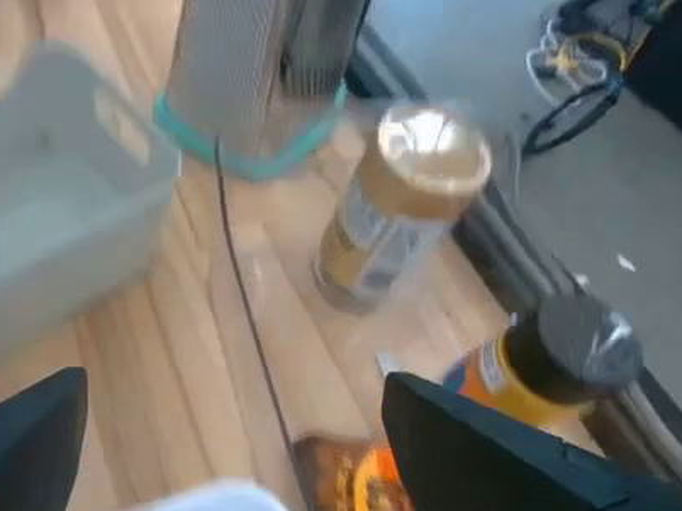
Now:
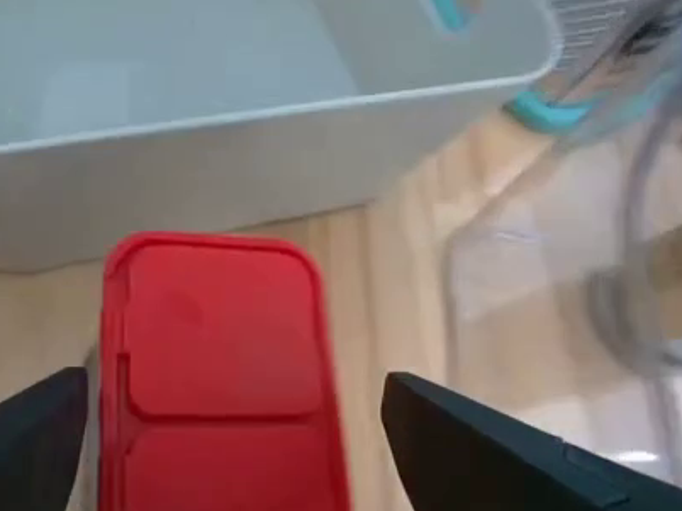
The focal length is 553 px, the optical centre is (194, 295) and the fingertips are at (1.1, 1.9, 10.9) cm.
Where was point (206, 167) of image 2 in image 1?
[18, 295]
